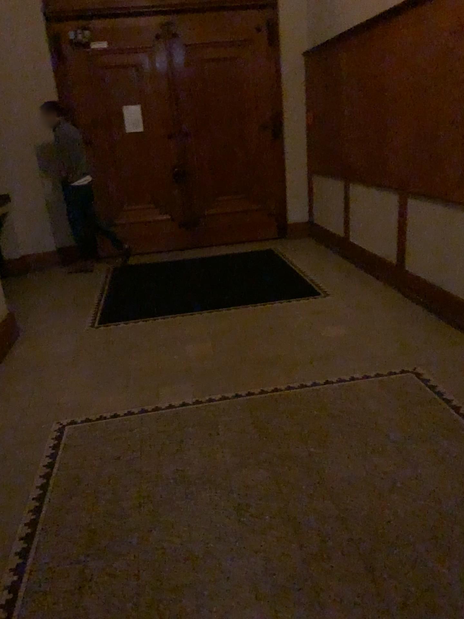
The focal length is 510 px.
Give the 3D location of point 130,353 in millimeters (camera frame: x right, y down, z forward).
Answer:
(-732, 366, 3727)

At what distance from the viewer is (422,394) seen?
2.83m

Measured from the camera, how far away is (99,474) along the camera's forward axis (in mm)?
2412

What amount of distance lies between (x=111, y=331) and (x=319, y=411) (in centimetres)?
203

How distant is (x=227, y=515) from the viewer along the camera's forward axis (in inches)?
82.0

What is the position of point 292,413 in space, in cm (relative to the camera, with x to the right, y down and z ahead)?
(33, 60, 278)

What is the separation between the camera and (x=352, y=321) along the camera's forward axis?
393 cm

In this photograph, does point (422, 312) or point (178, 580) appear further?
point (422, 312)

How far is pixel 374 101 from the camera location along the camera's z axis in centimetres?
444

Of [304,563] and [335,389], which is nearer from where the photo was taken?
[304,563]

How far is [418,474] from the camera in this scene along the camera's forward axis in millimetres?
2227

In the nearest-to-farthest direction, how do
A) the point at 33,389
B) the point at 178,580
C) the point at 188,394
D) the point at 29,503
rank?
the point at 178,580, the point at 29,503, the point at 188,394, the point at 33,389

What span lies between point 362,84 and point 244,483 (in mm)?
3835

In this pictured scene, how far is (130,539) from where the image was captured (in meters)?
2.01

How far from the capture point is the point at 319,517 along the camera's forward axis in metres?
2.03

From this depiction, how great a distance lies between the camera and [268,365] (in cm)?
336

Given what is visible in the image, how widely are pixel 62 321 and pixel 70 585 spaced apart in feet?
9.48

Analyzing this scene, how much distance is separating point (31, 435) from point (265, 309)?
2.18m

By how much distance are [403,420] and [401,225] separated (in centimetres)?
215

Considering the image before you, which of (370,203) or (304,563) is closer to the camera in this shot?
(304,563)

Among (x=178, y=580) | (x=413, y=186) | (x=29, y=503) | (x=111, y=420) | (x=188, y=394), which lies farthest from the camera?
(x=413, y=186)

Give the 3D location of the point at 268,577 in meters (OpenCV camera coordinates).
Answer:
(0.13, 0.96, 1.78)

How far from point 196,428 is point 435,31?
3052 millimetres
